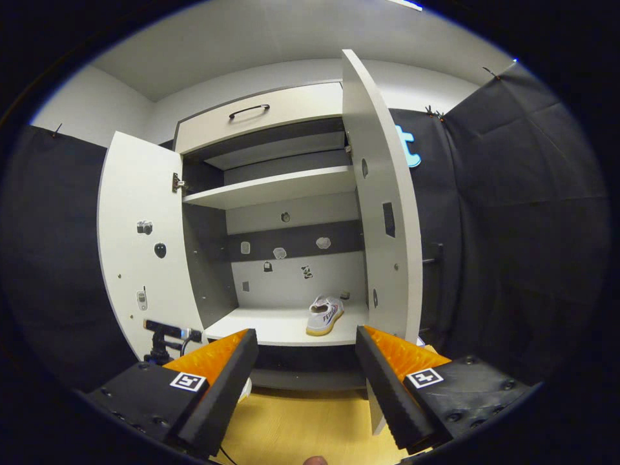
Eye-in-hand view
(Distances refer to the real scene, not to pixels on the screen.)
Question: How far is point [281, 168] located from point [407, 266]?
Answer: About 67.8 cm.

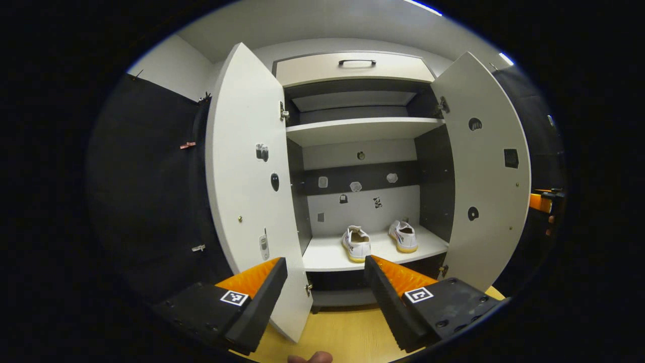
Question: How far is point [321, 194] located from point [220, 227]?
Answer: About 52.2 cm.

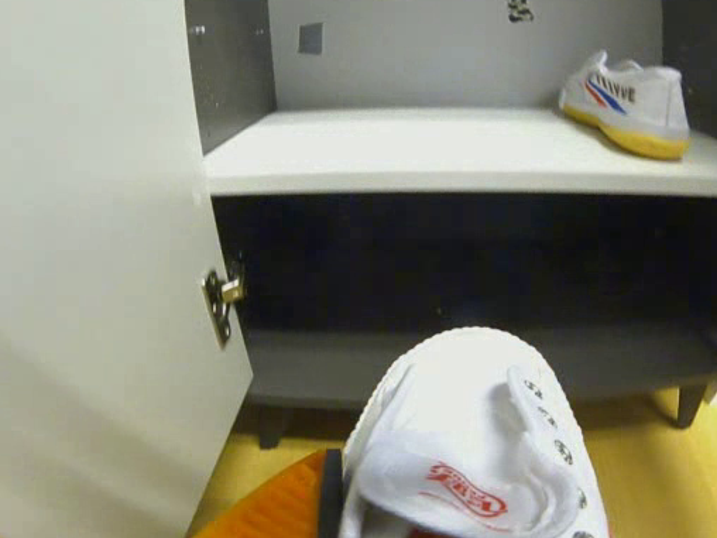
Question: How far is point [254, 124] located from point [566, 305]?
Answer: About 38.2 cm.

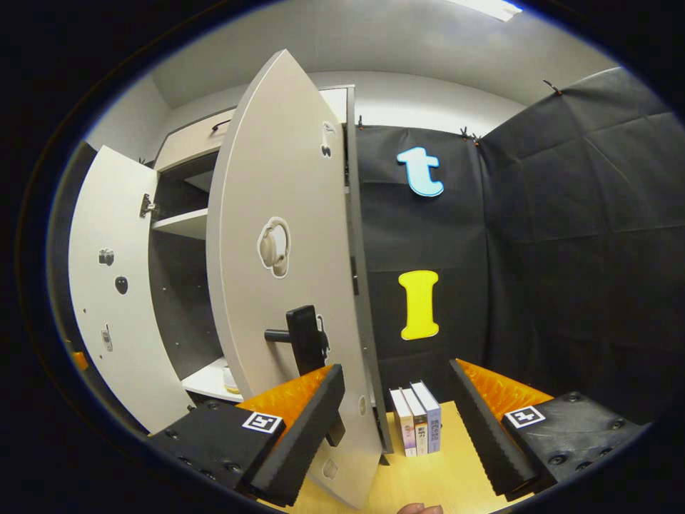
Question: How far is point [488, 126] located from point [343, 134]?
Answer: About 119.1 cm.

